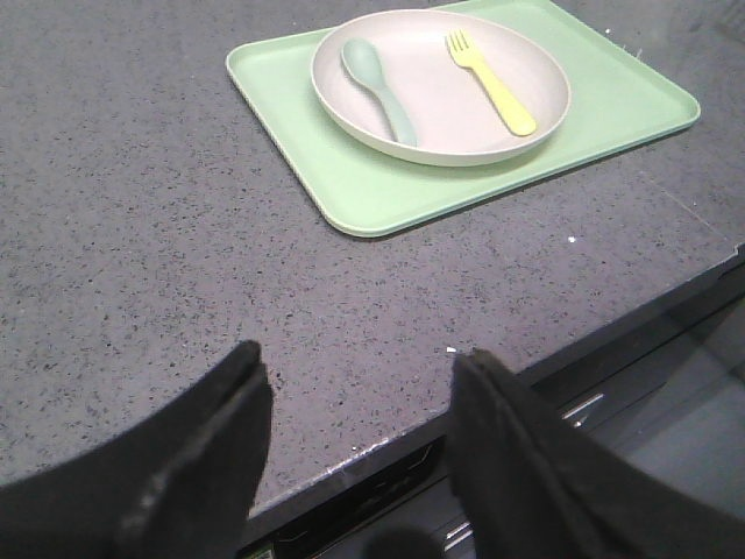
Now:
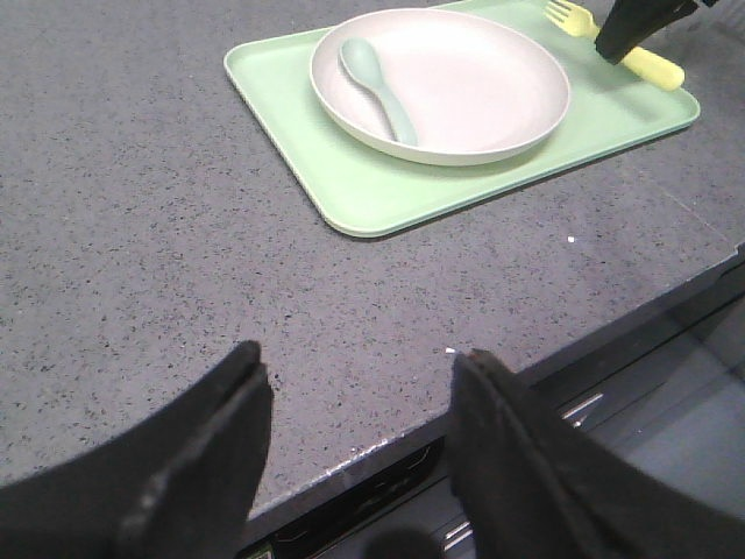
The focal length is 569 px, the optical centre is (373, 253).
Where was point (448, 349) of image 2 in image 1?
[449, 349]
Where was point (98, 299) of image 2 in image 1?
[100, 299]
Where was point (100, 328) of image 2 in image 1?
[102, 327]
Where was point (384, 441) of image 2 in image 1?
[385, 440]
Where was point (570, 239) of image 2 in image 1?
[571, 239]
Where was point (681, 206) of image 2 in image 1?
[682, 207]
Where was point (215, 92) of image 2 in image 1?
[217, 92]
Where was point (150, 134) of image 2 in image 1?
[152, 134]
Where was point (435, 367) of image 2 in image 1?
[436, 366]
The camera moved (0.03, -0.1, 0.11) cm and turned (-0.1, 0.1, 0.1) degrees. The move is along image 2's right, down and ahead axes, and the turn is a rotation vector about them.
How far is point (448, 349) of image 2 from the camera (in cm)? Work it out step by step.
Same point in image 1: (449, 349)
Lens distortion: small
Corrected for the turn = (449, 349) rotated by (0.1, -0.1, -0.1) degrees = (448, 348)
Parallax in y = 348 - 349 = -1 px, too small to triangulate
Estimated depth ≈ 34.4 cm
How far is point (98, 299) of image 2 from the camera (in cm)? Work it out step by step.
Same point in image 1: (100, 299)
Lens distortion: small
Corrected for the turn = (100, 299) rotated by (0.1, -0.1, -0.1) degrees = (99, 299)
Parallax in x = 99 - 98 = 1 px, too small to triangulate
Estimated depth ≈ 35.0 cm
